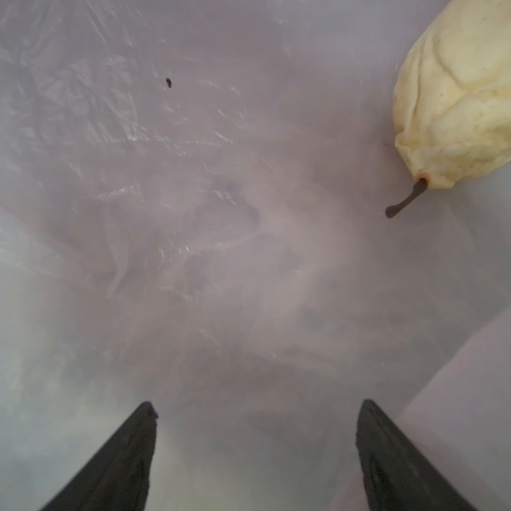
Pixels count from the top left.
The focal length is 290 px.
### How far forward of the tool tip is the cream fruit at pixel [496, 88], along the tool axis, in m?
About 0.049 meters along the axis.

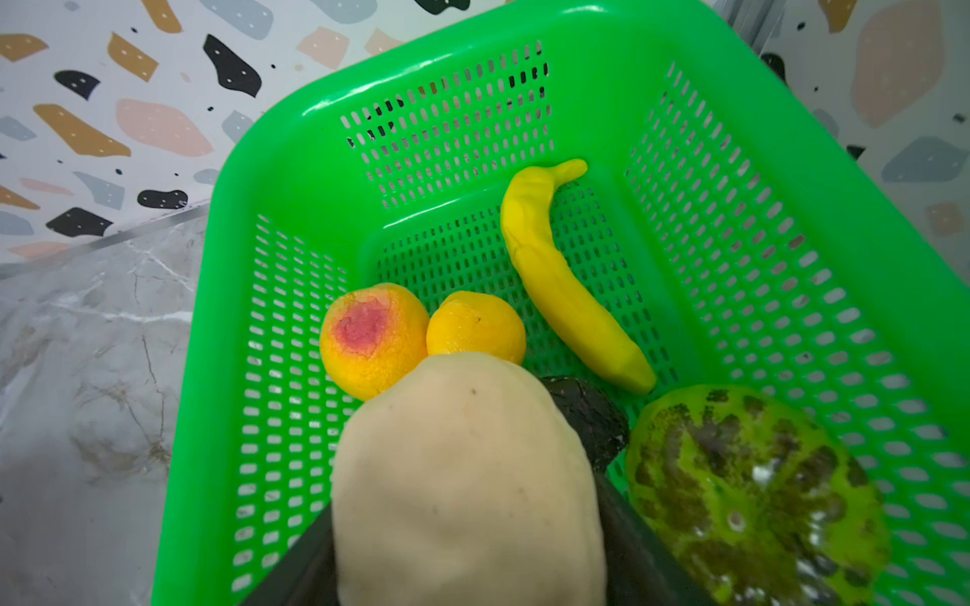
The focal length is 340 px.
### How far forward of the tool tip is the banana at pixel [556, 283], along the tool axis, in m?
About 0.108 meters along the axis.

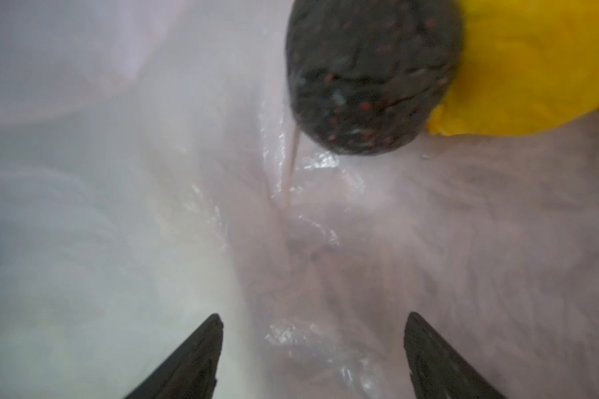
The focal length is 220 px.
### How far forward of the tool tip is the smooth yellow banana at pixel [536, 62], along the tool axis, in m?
About 0.007 meters along the axis.

